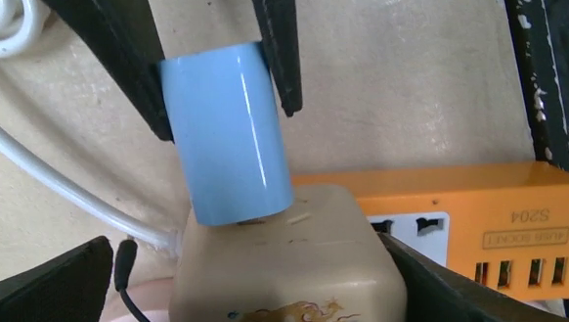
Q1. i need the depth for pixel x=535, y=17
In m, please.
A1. The depth is 0.177 metres.

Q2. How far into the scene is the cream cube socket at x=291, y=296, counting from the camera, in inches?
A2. Somewhere near 3.6 inches.

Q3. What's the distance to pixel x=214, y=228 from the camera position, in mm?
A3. Roughly 110 millimetres from the viewpoint.

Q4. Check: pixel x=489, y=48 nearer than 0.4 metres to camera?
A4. yep

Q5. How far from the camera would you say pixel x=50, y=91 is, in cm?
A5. It's 18.0 centimetres away.

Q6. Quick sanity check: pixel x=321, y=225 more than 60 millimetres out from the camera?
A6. yep

